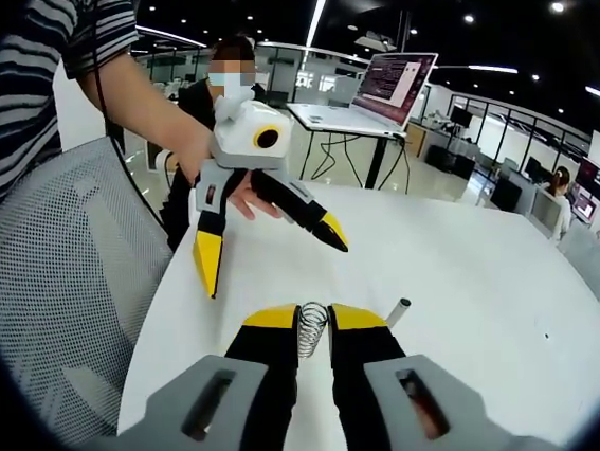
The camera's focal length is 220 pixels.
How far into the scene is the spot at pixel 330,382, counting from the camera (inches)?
6.7 inches

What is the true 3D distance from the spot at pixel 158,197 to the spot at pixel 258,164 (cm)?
206.5 centimeters

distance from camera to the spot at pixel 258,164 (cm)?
22.7 centimeters

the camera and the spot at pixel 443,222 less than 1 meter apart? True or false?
True

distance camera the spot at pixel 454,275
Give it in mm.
329 millimeters

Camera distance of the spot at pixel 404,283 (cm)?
30.2 centimeters

